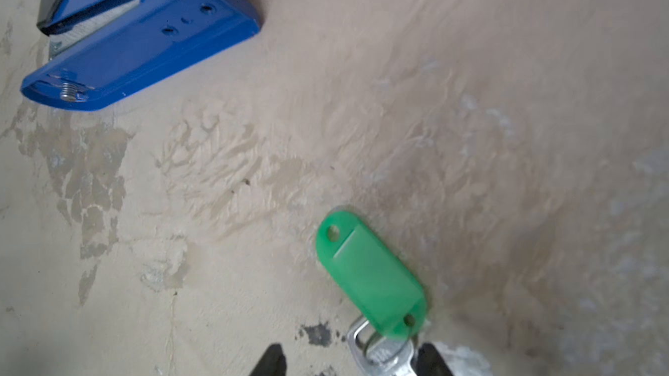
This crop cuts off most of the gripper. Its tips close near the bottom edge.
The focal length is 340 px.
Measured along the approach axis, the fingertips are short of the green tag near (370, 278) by 0.027 metres.
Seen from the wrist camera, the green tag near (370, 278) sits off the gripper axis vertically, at 0.007 metres up.
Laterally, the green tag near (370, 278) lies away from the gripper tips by 0.008 metres to the right.
